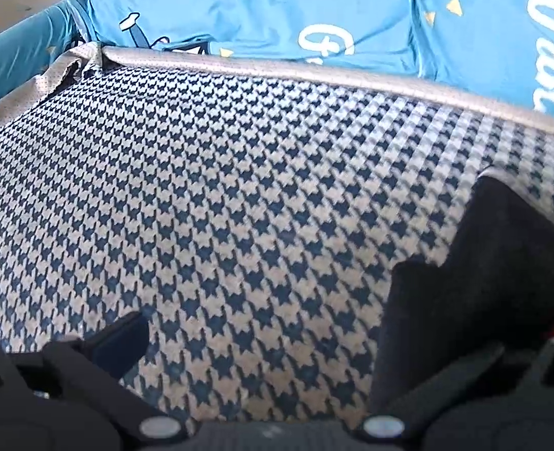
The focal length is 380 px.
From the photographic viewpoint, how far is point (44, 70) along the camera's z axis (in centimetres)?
64.4

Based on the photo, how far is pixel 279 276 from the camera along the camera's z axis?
279 millimetres

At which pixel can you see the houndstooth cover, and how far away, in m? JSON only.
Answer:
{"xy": [187, 207], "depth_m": 0.347}

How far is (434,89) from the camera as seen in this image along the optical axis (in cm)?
39.8

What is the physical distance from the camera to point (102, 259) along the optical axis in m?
0.315

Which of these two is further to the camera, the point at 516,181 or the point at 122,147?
the point at 122,147

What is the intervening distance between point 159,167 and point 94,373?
0.351 m

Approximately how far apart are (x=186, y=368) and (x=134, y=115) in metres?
0.381

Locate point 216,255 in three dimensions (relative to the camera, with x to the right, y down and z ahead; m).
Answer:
(-0.048, 0.024, 0.302)

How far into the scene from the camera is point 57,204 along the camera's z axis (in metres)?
0.384

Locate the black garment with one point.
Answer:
(497, 263)

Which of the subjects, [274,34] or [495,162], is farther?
[274,34]

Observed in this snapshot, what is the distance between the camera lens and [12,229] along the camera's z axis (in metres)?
0.363

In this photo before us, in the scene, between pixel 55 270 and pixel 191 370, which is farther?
pixel 55 270

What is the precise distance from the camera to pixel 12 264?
32.4cm

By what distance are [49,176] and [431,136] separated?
0.461m

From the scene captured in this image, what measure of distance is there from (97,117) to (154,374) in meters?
0.426

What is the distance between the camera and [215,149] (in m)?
0.399

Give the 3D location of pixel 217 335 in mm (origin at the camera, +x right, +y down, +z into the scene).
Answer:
(-40, 75, 250)
